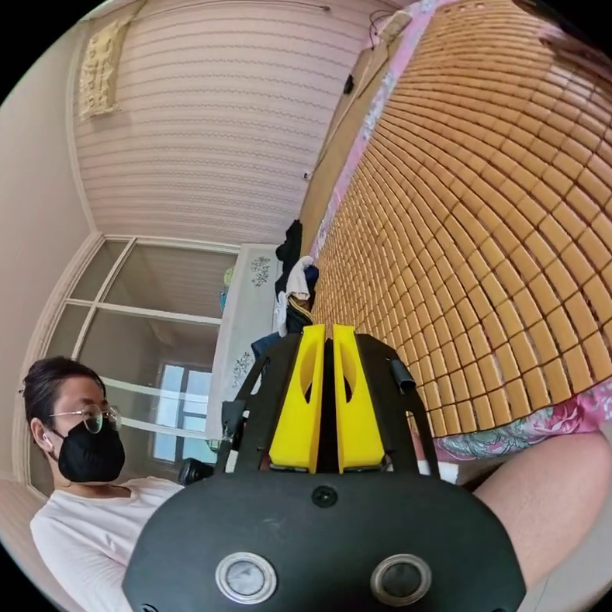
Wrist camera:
> I want to know how far point 262,250 is from point 458,282. Use metres.
Straight line: 2.26 m.
> Between point 334,271 and point 458,282, which is at greater depth?
Point 334,271, I'd say.
> Hey, which is nearer the camera, point 215,395 or point 262,250?
Point 215,395 is in front.
> what depth is point 407,261 at
Use metres.
The depth is 0.37 m.
